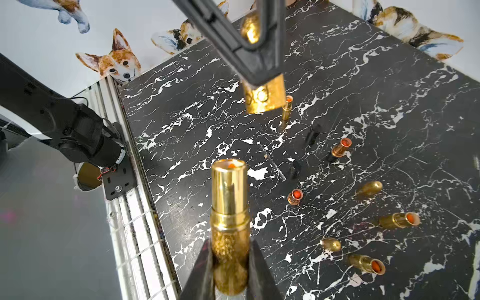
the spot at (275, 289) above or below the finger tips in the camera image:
below
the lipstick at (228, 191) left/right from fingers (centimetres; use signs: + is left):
0.2
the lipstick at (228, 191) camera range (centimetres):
6.8
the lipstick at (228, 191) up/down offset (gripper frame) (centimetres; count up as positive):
4.4
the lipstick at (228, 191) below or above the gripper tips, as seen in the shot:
above
